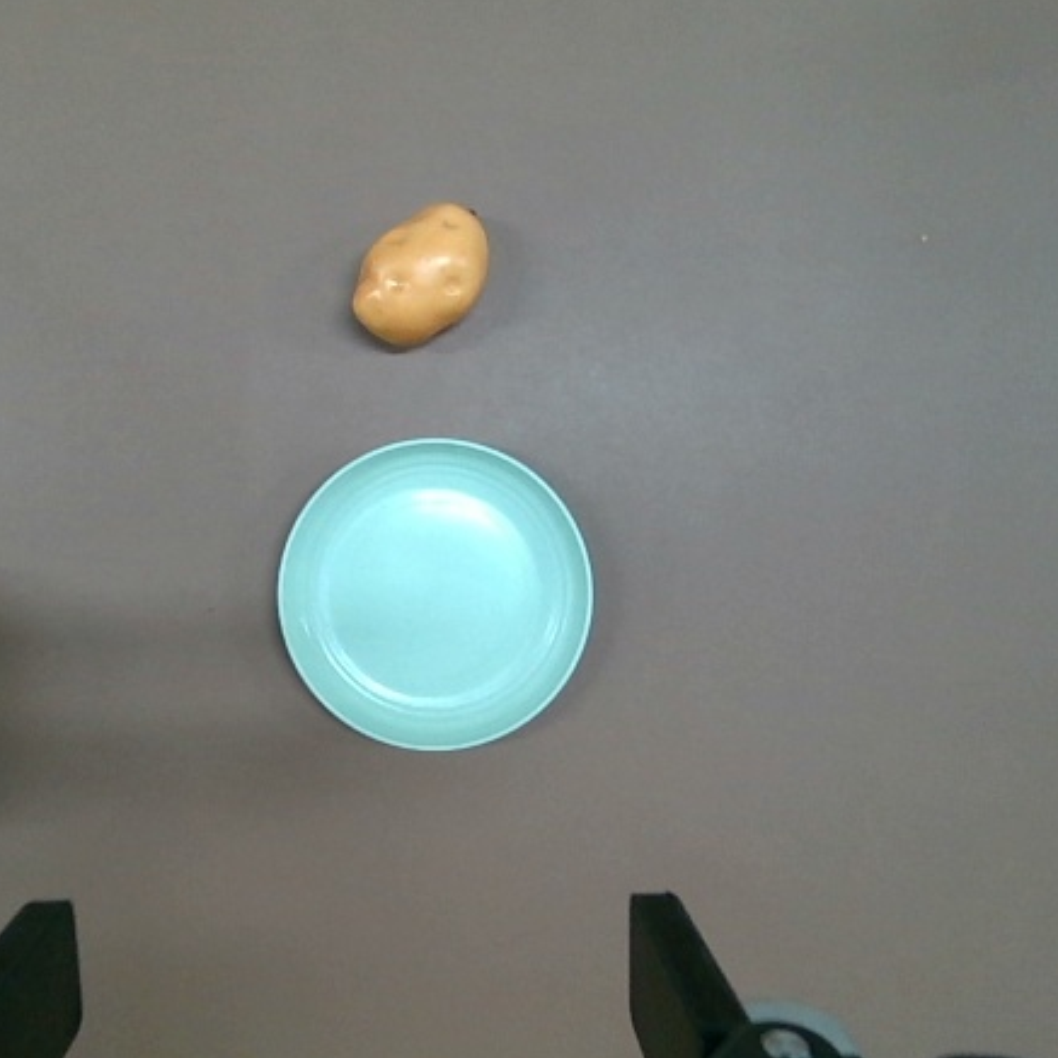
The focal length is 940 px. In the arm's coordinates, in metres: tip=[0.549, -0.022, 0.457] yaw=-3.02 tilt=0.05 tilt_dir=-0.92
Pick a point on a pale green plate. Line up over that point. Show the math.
Pale green plate: pixel (437, 589)
Going straight down, the gripper lands at: (428, 589)
Error right in the image ≈ 0.005 m
Error up in the image ≈ 0.000 m
Image right, in the arm's axes = (cos(yaw), sin(yaw)) = (cos(-3.02), sin(-3.02)) = (-0.993, -0.121)
Image up, in the arm's axes = (-sin(yaw), cos(yaw)) = (0.121, -0.993)
Move = error right × image right + error up × image up = 0.005 × (-0.993, -0.121) + 0.000 × (0.121, -0.993) = (-0.005, -0.001) m
Target = tip + move = (0.549, -0.022) + (-0.005, -0.001) = (0.544, -0.023) m
Length of the move = √((-0.005)² + (-0.001)²) = 0.005 m
Lined up before the move (within 0.02 m)? 0.005 < 0.02, so yes
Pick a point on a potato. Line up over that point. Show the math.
Potato: pixel (424, 269)
Going straight down, the gripper lands at: (428, 589)
Error right in the image ≈ 0.003 m
Error up in the image ≈ 0.192 m
Image right, in the arm's axes = (cos(yaw), sin(yaw)) = (cos(-3.02), sin(-3.02)) = (-0.993, -0.121)
Image up, in the arm's axes = (-sin(yaw), cos(yaw)) = (0.121, -0.993)
Move = error right × image right + error up × image up = 0.003 × (-0.993, -0.121) + 0.192 × (0.121, -0.993) = (0.020, -0.191) m
Target = tip + move = (0.549, -0.022) + (0.020, -0.191) = (0.569, -0.213) m
Length of the move = √(0.020² + (-0.191)²) = 0.192 m
Lined up before the move (within 0.02 m)? 0.192 ≥ 0.02, so no
